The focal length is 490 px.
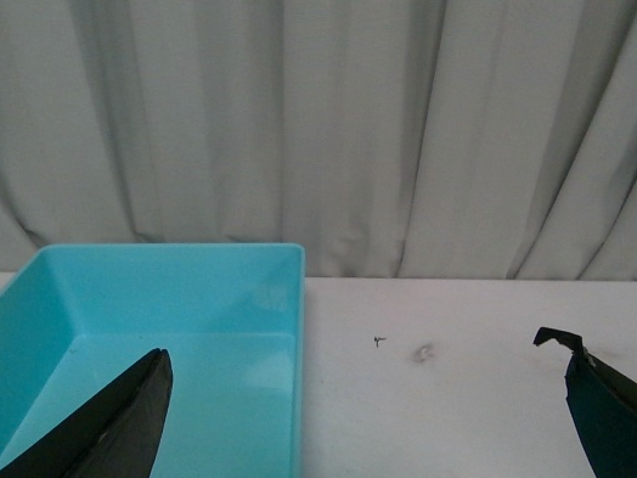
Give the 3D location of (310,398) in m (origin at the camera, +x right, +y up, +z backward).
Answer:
(-0.007, -0.140, -0.424)

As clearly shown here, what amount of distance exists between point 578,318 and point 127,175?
0.509 meters

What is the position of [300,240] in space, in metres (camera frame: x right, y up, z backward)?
(-0.020, -0.001, -0.544)

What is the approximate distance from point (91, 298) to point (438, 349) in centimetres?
34.4

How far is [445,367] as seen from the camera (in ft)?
1.514

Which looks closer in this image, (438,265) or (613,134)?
(613,134)

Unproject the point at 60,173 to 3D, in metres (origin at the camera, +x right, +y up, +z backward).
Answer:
(-0.263, 0.067, -0.490)

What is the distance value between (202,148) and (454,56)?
0.807 feet

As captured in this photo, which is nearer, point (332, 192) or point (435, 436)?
point (435, 436)

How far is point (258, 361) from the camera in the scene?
0.456m

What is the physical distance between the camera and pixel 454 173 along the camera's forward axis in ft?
1.610

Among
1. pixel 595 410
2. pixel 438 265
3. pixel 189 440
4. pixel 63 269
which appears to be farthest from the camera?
pixel 438 265

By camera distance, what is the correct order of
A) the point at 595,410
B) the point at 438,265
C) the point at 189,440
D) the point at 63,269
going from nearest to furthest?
the point at 595,410 < the point at 189,440 < the point at 63,269 < the point at 438,265

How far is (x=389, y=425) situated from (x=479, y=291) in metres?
0.233

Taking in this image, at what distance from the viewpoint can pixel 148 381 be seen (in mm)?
87

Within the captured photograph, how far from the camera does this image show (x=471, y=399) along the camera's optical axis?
42.8 centimetres

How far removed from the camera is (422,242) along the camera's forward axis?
1.809ft

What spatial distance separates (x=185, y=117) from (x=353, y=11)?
7.00 inches

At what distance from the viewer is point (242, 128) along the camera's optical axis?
1.551ft

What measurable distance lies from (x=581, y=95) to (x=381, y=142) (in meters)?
0.196

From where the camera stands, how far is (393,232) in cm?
54.3

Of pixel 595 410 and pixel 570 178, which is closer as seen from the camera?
pixel 595 410

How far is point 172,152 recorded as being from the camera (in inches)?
18.72
